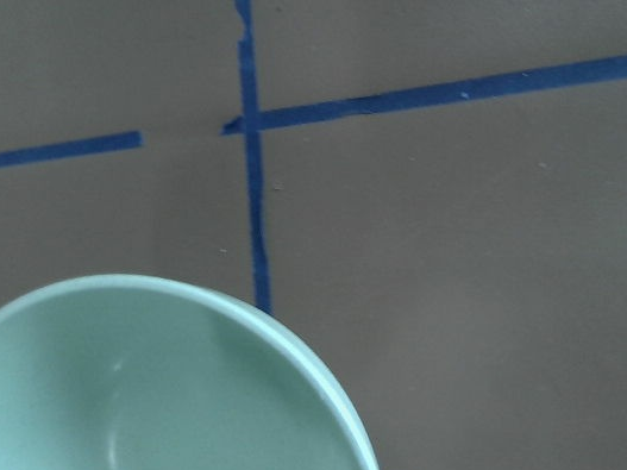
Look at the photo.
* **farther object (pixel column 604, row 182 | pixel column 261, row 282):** pixel column 261, row 282
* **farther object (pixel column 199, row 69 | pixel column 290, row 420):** pixel column 199, row 69
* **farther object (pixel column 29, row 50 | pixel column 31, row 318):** pixel column 29, row 50
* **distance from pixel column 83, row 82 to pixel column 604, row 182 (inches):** 11.6
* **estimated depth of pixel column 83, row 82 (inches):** 13.3
